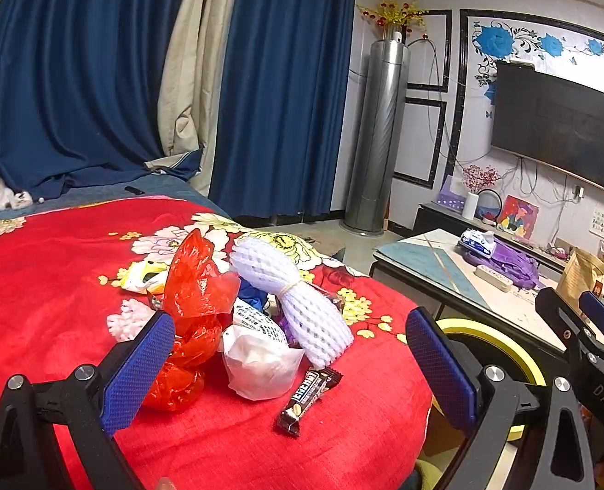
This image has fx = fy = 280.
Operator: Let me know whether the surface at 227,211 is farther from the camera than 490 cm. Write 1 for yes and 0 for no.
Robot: 0
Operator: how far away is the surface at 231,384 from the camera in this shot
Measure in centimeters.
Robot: The distance from the camera to the surface at 231,384 is 19.7 cm.
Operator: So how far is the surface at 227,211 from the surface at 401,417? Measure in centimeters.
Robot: From the surface at 227,211 to the surface at 401,417 it is 194.8 cm.
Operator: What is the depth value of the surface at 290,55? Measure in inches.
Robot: The surface at 290,55 is at a depth of 70.0 in.
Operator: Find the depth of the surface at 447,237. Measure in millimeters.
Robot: Relative to the camera, the surface at 447,237 sits at a depth of 1318 mm.
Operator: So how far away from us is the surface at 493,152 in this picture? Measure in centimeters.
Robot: The distance from the camera to the surface at 493,152 is 180.3 cm.
